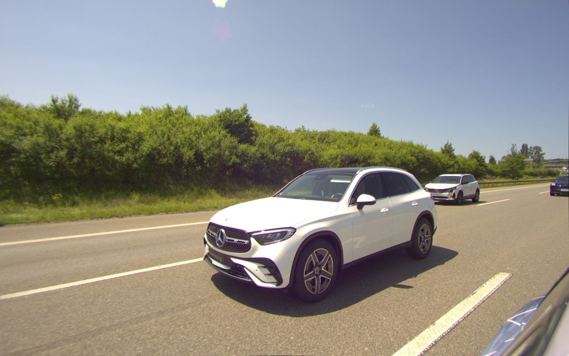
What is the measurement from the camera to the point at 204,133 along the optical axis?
86.0 feet

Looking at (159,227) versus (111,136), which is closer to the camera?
(159,227)

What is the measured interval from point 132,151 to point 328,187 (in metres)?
16.1

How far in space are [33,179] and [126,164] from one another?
4.68 meters

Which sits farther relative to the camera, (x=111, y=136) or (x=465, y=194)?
(x=111, y=136)

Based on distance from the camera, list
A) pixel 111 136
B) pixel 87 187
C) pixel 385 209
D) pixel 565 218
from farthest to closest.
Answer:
pixel 111 136 > pixel 87 187 > pixel 565 218 > pixel 385 209

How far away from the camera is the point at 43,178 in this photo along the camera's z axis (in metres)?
16.4

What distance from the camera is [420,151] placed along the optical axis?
47104 mm

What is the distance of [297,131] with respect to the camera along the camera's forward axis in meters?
42.6

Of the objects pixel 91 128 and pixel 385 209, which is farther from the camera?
pixel 91 128

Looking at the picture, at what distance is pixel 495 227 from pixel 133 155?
1809cm

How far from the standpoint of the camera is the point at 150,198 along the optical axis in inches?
612

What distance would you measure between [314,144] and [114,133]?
22.5m

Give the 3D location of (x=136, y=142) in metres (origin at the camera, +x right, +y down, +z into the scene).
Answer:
(-9.30, -2.01, 18.99)

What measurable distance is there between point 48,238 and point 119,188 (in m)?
11.6

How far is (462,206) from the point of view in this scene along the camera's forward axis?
14.1 m

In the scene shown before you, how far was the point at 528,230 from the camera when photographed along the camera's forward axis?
8123 millimetres

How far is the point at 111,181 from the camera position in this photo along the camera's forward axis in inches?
715

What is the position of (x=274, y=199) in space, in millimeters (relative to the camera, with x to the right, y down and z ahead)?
(-111, 409, 5095)

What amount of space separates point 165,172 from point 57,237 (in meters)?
15.4

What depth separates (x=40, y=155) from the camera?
15208mm

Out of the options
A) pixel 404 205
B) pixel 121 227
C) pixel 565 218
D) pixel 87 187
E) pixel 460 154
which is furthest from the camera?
pixel 460 154

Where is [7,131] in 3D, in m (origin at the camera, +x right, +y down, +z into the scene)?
(-13.58, -2.07, 14.65)
